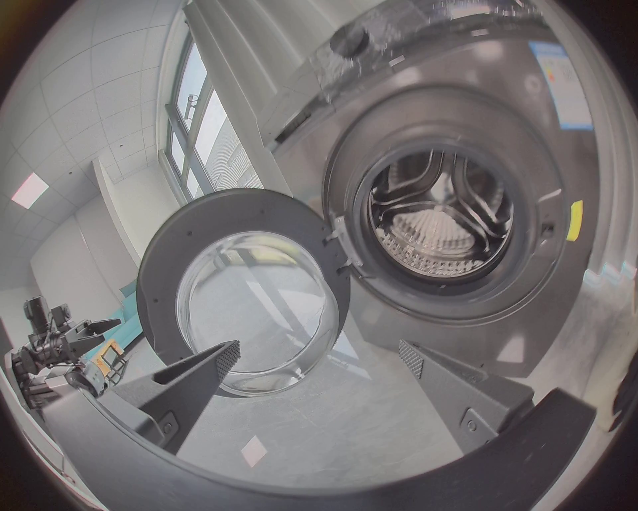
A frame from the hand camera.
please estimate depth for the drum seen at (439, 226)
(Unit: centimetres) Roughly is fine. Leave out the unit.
48
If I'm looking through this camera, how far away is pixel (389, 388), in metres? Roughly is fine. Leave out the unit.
0.45
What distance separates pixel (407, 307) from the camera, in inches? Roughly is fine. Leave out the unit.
15
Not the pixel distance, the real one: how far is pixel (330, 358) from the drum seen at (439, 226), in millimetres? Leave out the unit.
648
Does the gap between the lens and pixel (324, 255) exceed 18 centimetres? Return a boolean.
true
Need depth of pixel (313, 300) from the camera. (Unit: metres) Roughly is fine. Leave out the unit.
0.37
